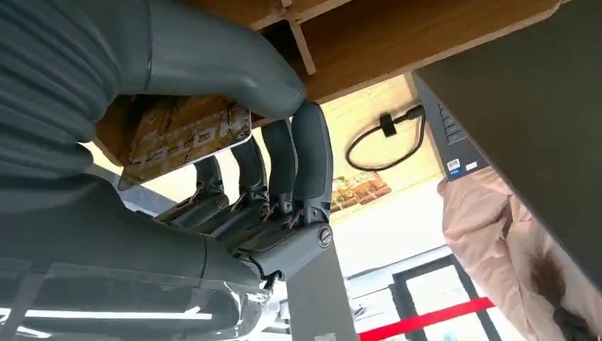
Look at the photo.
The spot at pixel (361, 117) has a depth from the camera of 34 cm.
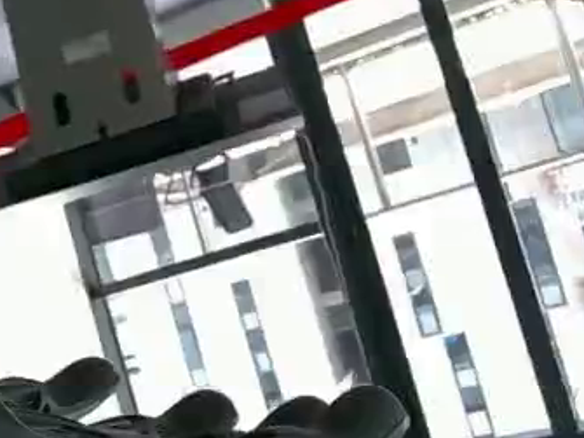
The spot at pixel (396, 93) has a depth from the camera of 344 cm.
